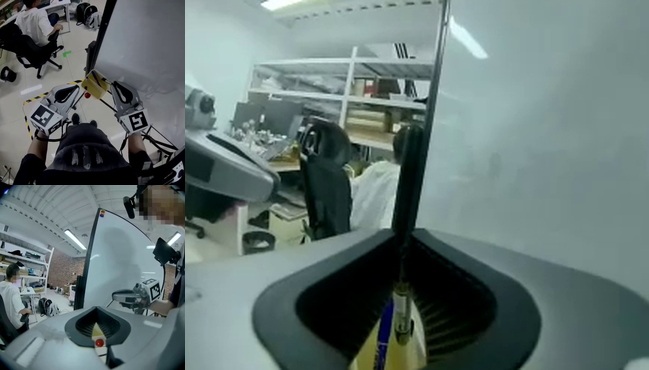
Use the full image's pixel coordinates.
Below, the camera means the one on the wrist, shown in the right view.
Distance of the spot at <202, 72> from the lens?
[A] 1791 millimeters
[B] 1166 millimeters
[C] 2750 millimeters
[A] 1791 millimeters
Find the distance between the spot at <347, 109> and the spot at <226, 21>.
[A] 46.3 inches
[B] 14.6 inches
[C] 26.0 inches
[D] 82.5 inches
[D] 82.5 inches
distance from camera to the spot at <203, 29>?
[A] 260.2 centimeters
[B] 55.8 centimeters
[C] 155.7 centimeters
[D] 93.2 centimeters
[C] 155.7 centimeters
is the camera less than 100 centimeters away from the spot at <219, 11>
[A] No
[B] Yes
[A] No
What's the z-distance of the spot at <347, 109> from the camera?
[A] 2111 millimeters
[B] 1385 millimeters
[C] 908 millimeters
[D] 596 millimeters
[A] 2111 millimeters
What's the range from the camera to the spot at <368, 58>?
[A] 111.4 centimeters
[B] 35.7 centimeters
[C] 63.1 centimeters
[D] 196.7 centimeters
[D] 196.7 centimeters
